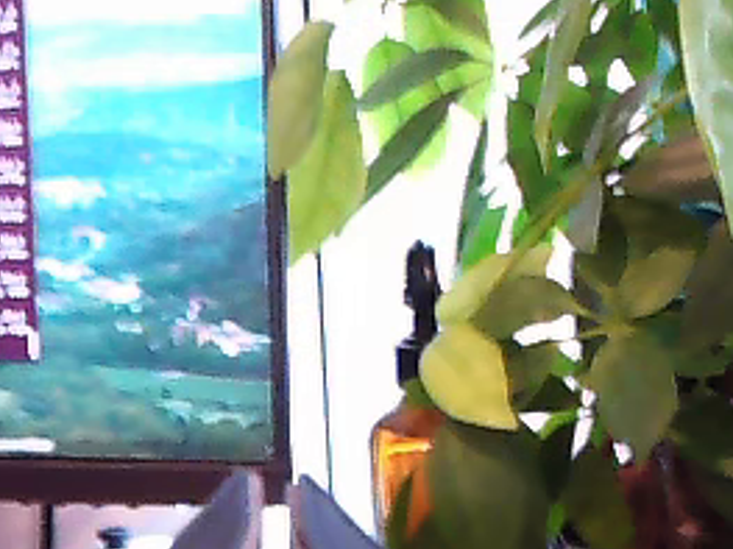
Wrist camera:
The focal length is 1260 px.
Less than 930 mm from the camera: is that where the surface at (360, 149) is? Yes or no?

Yes.

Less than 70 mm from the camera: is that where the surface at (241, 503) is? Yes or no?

No.

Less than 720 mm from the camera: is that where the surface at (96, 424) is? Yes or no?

Yes.

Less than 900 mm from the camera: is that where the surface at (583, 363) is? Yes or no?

Yes.

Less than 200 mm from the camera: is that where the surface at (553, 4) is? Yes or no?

No.

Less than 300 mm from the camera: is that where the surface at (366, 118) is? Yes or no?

No.

